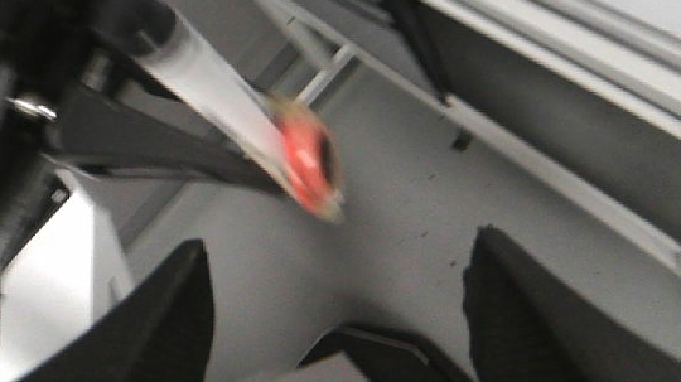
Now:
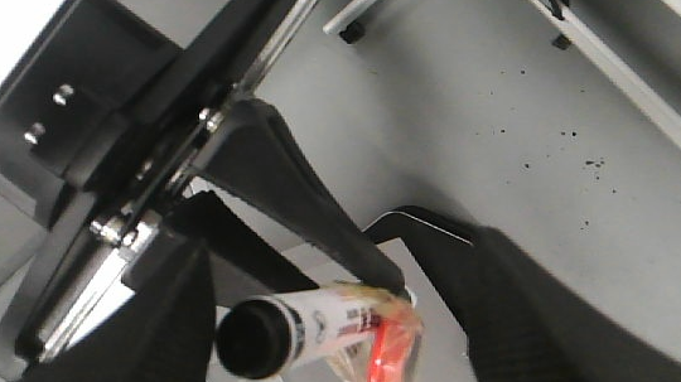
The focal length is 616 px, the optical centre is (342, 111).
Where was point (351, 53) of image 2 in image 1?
hidden
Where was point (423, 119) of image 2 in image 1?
[347, 236]
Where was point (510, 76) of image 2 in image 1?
[421, 181]
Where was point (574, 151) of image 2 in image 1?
hidden
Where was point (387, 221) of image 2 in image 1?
[327, 341]
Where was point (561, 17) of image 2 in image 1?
[448, 103]
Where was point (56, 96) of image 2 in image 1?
moved
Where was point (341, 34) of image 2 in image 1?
hidden
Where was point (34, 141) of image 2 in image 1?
moved
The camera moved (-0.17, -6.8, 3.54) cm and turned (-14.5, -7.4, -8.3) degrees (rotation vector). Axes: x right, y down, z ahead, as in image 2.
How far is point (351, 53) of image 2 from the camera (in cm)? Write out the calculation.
Match in image 1: hidden, so can't triangulate
Depth by eye ~ 132.8 cm
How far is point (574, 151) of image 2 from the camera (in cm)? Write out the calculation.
Match in image 1: hidden, so can't triangulate
Depth by eye ~ 107.0 cm
